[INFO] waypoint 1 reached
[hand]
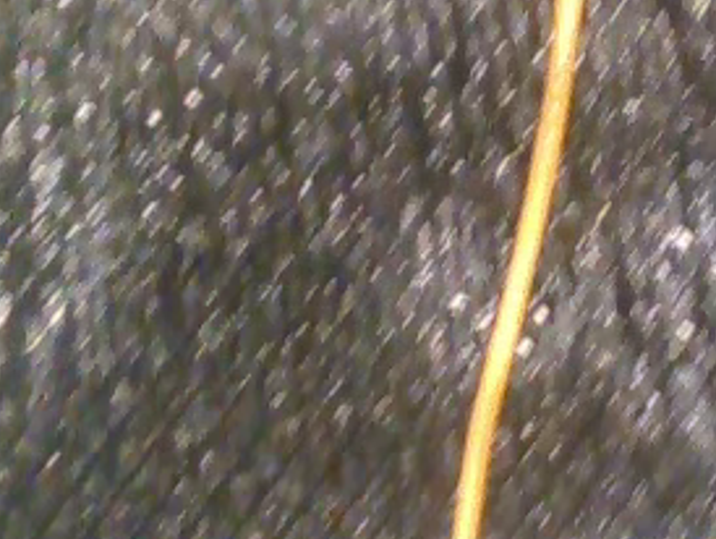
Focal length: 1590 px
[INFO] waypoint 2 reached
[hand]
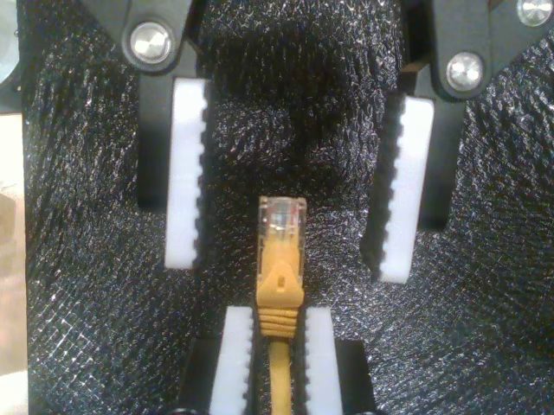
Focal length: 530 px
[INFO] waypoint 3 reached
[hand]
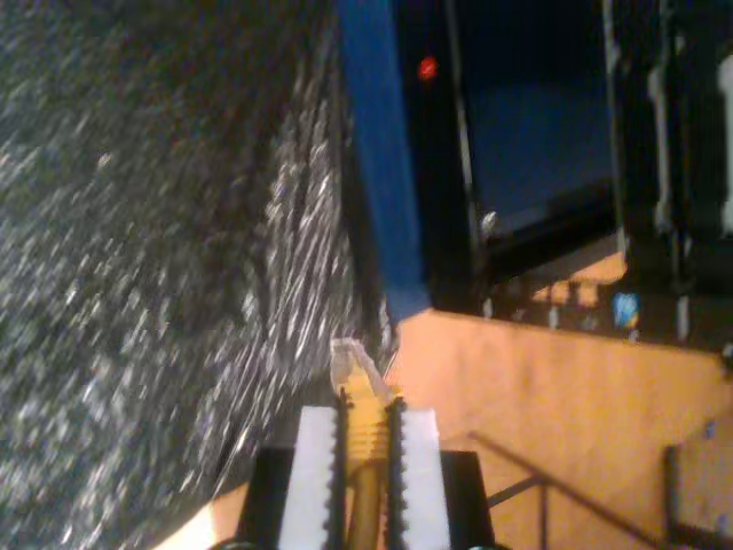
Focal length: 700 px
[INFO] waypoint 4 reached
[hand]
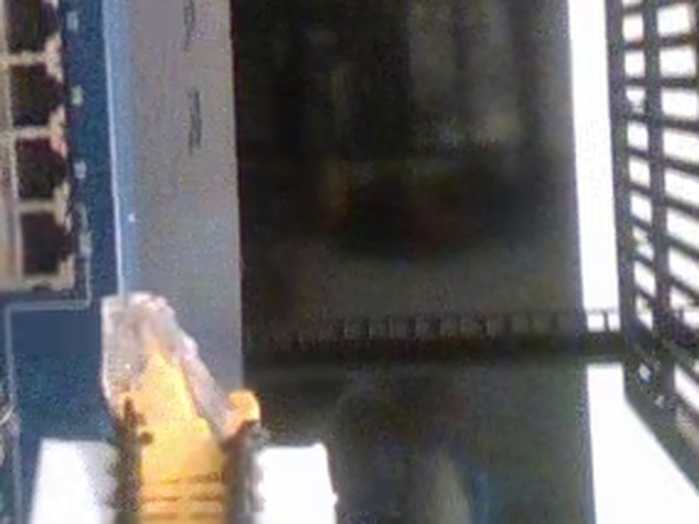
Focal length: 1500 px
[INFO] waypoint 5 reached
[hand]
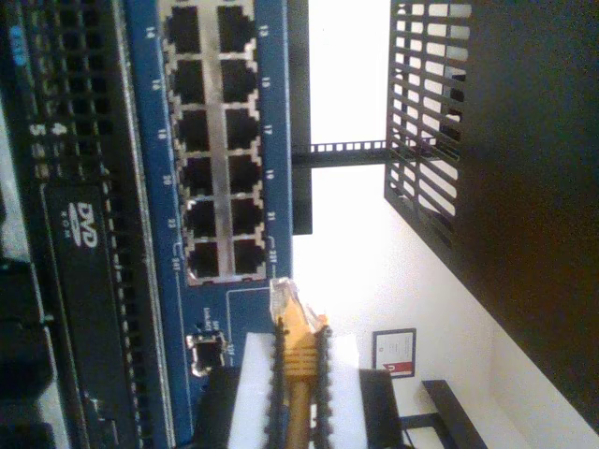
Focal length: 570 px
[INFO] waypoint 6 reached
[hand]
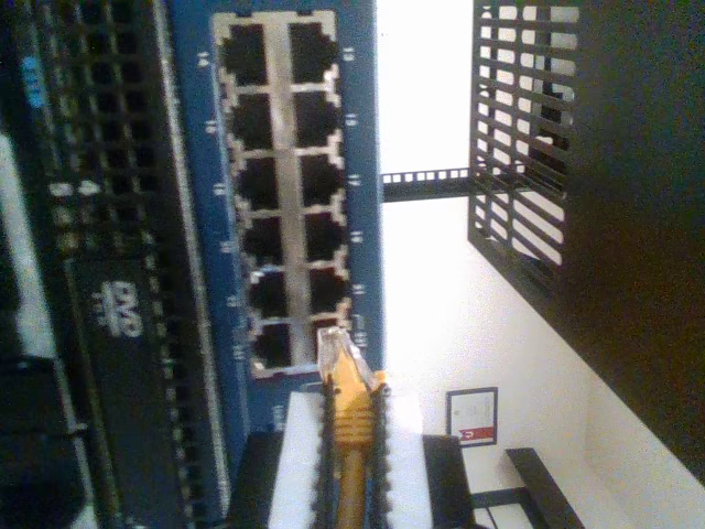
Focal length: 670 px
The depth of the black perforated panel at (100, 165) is 13.7cm.
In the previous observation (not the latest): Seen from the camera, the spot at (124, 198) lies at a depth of 16.2cm.
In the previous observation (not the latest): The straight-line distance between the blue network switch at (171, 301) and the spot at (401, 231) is 389.1cm.
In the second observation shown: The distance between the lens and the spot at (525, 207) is 40.9cm.
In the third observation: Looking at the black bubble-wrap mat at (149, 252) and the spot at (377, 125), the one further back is the spot at (377, 125).
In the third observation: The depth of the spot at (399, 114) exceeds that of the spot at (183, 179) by 7.5cm.
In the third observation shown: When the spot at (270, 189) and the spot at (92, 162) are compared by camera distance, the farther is the spot at (270, 189).
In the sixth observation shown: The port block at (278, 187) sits 15.5cm from the camera.
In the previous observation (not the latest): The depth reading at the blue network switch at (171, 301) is 18.6cm.
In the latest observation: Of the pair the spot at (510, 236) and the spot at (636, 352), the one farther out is the spot at (510, 236).
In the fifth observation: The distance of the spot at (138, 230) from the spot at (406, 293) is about 416.2cm.
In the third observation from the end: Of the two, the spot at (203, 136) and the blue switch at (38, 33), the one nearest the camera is the blue switch at (38, 33).
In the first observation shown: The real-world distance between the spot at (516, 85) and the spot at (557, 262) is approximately 4.5cm.
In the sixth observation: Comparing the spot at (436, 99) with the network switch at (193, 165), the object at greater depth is the spot at (436, 99).
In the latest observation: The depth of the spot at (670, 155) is 30.2cm.
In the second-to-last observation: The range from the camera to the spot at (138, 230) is 16.6cm.
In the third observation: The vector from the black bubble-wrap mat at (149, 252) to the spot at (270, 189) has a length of 6.4cm.
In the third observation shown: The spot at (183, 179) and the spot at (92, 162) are 3.7cm apart.
